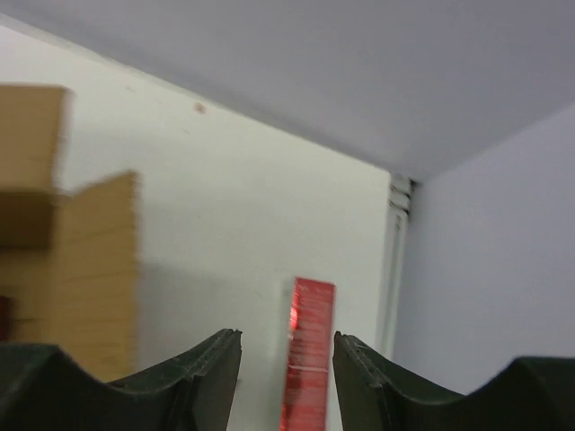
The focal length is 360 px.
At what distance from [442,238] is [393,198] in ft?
0.340

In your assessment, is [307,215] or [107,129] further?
[307,215]

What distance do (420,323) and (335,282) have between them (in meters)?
0.126

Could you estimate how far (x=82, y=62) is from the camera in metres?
0.383

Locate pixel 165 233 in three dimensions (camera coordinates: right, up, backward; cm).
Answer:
(-13.8, -2.1, -40.9)

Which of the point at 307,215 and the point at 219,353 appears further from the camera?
the point at 307,215

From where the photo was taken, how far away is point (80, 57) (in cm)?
38.3

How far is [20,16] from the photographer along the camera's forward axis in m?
0.363

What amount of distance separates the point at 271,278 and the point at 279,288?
0.017 metres

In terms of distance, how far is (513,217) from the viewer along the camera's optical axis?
0.389 m

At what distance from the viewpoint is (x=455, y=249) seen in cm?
45.2

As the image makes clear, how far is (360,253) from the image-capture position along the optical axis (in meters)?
0.510

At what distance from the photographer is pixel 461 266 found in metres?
0.438

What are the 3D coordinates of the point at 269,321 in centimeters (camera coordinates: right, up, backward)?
(-2.0, -13.5, -45.4)

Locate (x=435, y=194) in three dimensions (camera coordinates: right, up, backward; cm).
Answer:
(21.3, 3.1, -50.4)

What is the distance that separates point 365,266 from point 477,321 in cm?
15.9

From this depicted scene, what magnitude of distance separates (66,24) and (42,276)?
26.8 cm

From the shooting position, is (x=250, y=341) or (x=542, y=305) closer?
(x=542, y=305)

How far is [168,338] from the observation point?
0.406 meters

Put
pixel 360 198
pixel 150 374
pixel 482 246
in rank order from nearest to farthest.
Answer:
1. pixel 150 374
2. pixel 482 246
3. pixel 360 198

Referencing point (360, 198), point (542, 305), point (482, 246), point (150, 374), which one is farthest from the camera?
point (360, 198)

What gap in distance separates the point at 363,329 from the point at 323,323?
13.5cm

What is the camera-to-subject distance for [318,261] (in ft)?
1.587
